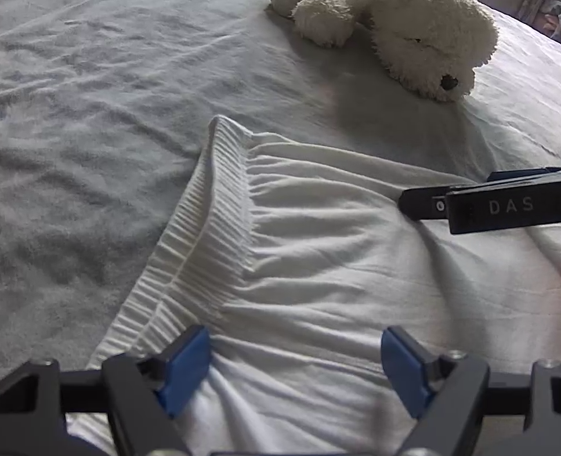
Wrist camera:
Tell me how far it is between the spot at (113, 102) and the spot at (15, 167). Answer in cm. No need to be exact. 8 cm
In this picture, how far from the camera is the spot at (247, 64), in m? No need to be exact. 0.32 m
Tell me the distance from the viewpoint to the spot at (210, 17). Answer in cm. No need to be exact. 39 cm
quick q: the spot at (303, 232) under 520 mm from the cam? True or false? True
